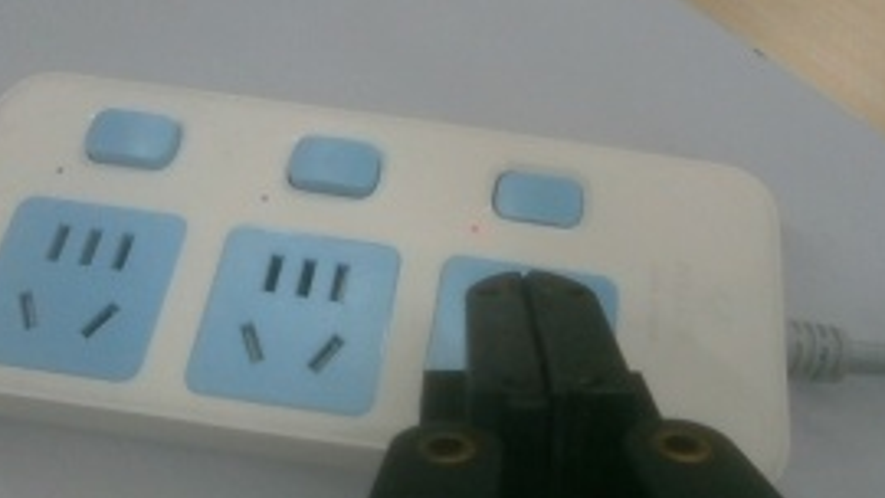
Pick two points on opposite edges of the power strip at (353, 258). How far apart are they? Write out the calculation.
True span ≈ 7.2 cm
Opposite edges: (327, 460), (373, 116)
Apparent span = √((373 − 327)² + (460 − 116)²) = 347 px
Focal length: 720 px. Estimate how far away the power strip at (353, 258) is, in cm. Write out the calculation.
Distance from the camera = focal length × true span / apparent span = 720 × 7.2 / 347 = 14.9 cm
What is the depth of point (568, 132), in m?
0.192
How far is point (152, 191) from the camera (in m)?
0.143
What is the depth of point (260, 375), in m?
0.129
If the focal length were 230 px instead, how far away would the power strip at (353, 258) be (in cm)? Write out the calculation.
Distance from the camera = focal length × true span / apparent span = 230 × 7.2 / 347 = 4.8 cm
